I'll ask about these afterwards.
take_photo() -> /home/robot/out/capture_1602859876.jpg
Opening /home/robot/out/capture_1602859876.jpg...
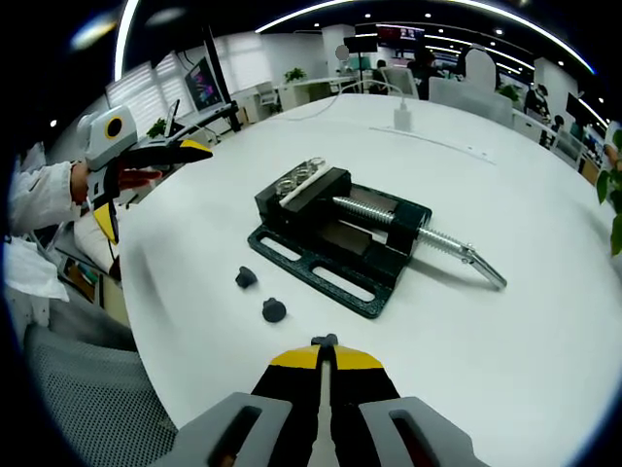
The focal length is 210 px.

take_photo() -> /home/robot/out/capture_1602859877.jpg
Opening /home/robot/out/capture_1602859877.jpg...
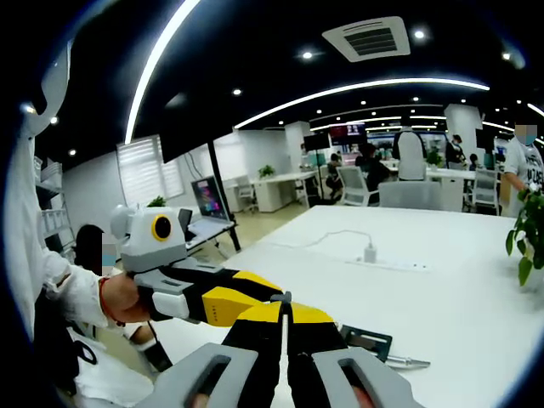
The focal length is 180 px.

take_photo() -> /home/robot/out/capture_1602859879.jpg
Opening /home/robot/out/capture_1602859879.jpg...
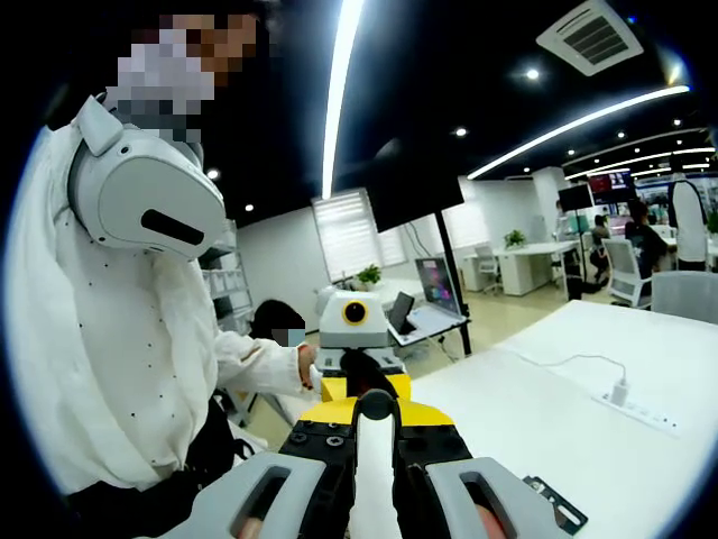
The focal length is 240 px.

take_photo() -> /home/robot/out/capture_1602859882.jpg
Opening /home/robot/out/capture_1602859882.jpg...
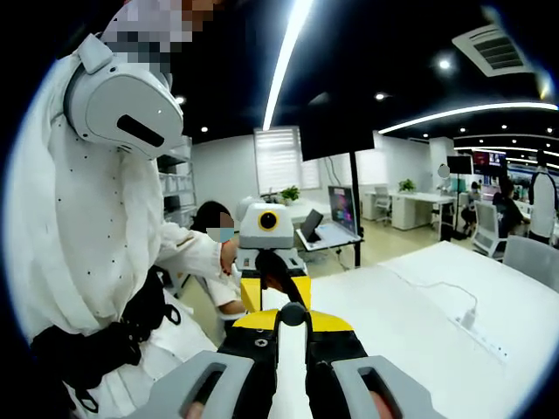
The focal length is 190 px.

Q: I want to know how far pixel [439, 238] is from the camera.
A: 2709 millimeters or so.
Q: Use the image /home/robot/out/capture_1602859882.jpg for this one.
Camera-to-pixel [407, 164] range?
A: Its depth is about 4694 millimeters.
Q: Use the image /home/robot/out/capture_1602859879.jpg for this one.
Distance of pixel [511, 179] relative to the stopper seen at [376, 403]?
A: About 6653 millimeters.
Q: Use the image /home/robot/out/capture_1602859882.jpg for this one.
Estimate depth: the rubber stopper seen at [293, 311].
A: I'd say 115 millimeters.
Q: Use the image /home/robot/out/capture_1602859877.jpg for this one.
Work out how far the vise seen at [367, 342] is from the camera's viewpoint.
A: That's 244 millimeters.
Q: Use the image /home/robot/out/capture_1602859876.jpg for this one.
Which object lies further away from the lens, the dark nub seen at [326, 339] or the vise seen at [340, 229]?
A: My answer is the vise.
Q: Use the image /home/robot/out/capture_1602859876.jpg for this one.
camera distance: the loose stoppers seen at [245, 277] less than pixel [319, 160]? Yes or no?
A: yes
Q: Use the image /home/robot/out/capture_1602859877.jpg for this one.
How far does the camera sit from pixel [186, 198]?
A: The depth is 4097 millimeters.
